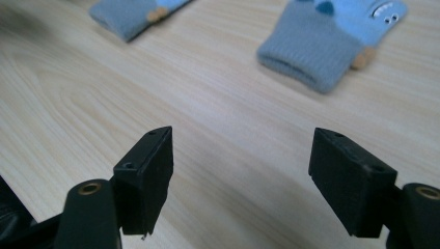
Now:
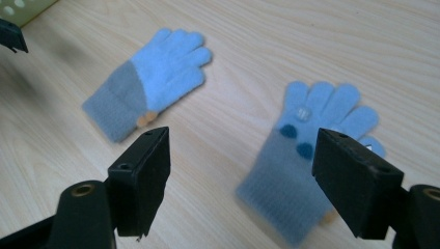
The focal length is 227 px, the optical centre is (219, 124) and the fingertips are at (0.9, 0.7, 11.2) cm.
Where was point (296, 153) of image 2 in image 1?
[315, 12]
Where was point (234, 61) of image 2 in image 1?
out of view
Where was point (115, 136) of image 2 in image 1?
[125, 28]
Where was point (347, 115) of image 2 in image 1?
out of view
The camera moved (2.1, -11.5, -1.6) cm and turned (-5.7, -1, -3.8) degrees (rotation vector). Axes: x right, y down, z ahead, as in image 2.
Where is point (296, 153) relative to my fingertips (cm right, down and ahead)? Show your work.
In image 1: (315, 12)
Lens distortion: small
Corrected for the turn = (315, 12) rotated by (5.7, 1, 3.8) degrees = (334, -11)
Disparity in y = -11 - 153 = -164 px
Pixels from centre = -11 - 124 = -135 px
Depth = (focal length * move down - pixels from centre * move ahead) / disparity = (227 * (-11.5) - (-135) * (-1.6)) / (-164) = (-2610.5 - 216) / (-164) = -2826.5 / (-164) = 17.2 cm
Right of the camera = (x - centre x) * depth / focal length = (296 - 219) * 17.2 / 227 = 5.8 cm
Down from the camera = (y - centre y) * depth / focal length = (153 - 124) * 17.2 / 227 = 2.2 cm
From the fingertips = (right, down, depth) - fingertips = (5.8, 2.2, 17.2) - (0.9, 0.7, 11.2) = (4.9, 1.5, 6.0) cm
Between the fingers? no
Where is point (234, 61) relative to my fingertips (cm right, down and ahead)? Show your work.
In image 1: out of view, so can't triangulate
Depth ≈ 22.8 cm
Right of the camera = (x - centre x) * depth / focal length = (234 - 219) * 22.8 / 227 = 1.5 cm
Down from the camera = (y - centre y) * depth / focal length = (61 - 124) * 22.8 / 227 = -6.3 cm
From the fingertips = (right, down, depth) - fingertips = (1.5, -6.3, 22.8) - (0.9, 0.7, 11.2) = (0.6, -7.0, 11.6) cm
Between the fingers? no
